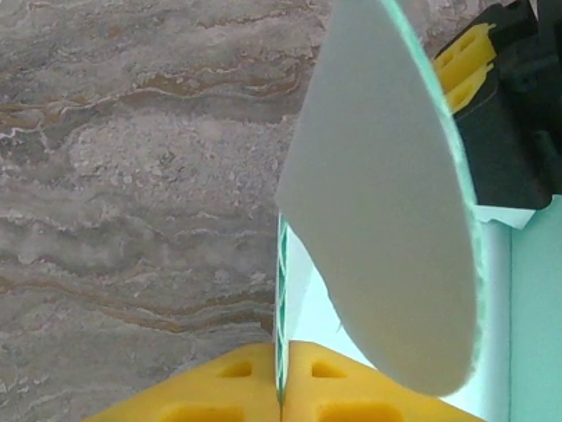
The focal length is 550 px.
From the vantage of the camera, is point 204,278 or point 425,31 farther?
point 425,31

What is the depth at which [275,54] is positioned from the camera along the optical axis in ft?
0.965

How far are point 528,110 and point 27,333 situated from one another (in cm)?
19.7

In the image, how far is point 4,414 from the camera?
0.178 meters

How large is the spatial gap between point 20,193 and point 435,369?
192 mm

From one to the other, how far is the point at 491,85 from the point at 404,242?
0.153 m

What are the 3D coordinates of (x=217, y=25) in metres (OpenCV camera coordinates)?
(-0.035, -0.102, 0.292)

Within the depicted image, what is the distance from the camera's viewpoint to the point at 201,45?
28.2cm

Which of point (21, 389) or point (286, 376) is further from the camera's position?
point (21, 389)

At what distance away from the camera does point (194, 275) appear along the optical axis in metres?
0.220

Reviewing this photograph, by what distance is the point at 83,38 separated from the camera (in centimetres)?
26.1

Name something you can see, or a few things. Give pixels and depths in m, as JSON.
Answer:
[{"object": "rounded panel", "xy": [375, 186], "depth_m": 0.065}, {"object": "paper box", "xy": [541, 367], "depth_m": 0.225}]

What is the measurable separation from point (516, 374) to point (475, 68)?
0.128 m

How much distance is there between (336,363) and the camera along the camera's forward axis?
83mm

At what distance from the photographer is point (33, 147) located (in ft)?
0.740

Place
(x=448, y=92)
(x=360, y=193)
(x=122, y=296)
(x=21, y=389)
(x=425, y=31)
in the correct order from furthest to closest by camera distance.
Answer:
(x=425, y=31) > (x=448, y=92) > (x=122, y=296) > (x=21, y=389) > (x=360, y=193)

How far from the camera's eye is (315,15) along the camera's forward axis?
0.320 meters

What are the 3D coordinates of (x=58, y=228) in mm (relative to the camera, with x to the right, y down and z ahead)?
(-87, 7, 212)
